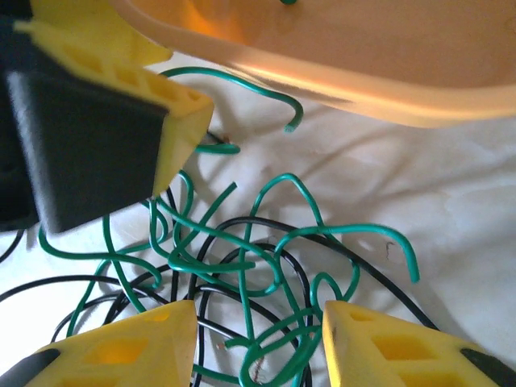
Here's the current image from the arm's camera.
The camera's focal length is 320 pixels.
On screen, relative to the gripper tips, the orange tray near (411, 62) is higher.
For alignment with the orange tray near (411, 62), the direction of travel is right.
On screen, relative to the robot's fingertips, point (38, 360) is lower.
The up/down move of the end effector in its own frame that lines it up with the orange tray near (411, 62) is 6.6 centimeters up.
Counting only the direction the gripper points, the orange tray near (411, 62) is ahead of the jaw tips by 6.7 centimeters.
